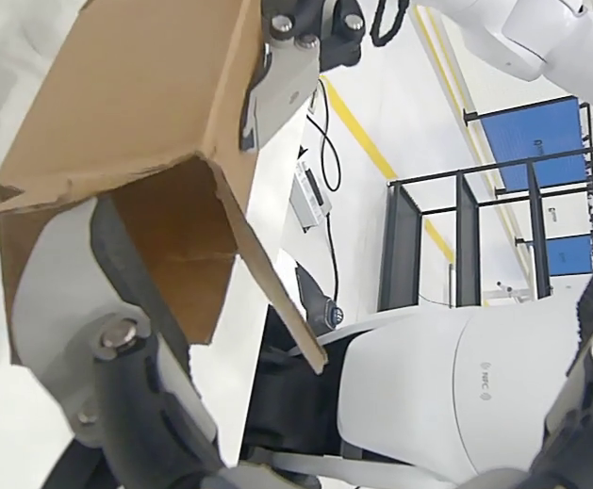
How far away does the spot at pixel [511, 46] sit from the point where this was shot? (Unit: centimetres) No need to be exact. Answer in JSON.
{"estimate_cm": 38}

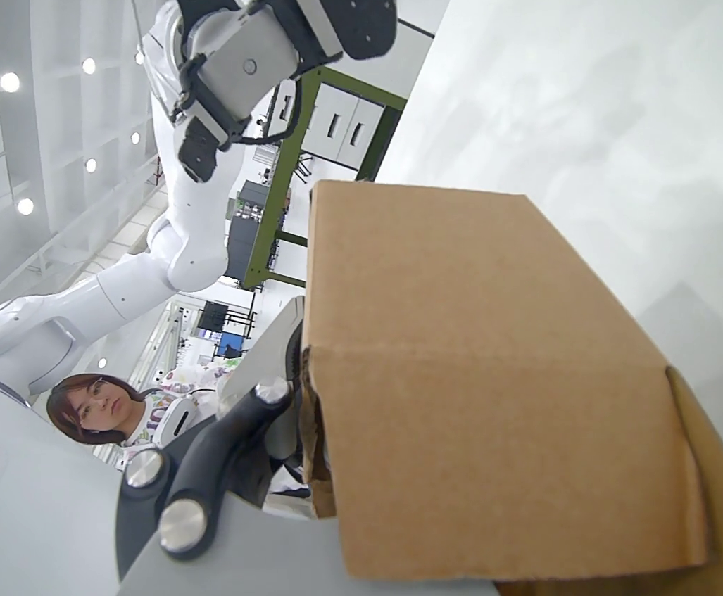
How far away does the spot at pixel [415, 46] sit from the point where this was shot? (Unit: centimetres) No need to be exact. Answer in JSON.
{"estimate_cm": 121}

